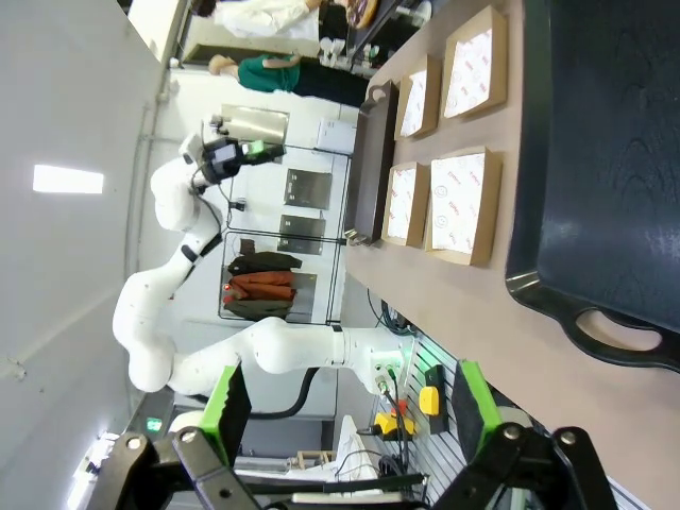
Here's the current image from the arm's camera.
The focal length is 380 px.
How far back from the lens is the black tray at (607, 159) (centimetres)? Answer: 26.3 centimetres
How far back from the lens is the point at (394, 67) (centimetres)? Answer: 85.3 centimetres
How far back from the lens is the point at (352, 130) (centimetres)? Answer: 432.8 centimetres
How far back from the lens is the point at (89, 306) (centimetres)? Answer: 287.0 centimetres
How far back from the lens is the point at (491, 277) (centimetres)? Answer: 43.8 centimetres
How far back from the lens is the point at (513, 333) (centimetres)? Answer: 38.3 centimetres
